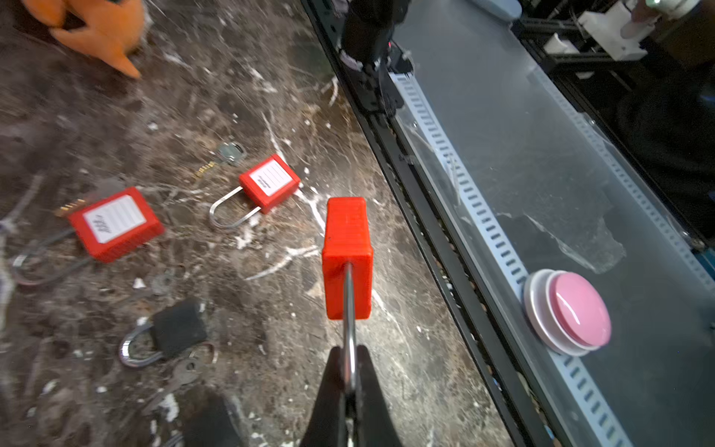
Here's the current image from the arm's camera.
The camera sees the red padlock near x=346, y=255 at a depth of 97 millimetres.
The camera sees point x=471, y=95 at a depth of 435 millimetres.
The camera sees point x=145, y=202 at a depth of 205 millimetres.
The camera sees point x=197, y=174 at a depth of 247 millimetres.
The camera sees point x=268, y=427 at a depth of 185 millimetres.
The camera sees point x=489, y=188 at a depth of 351 millimetres.
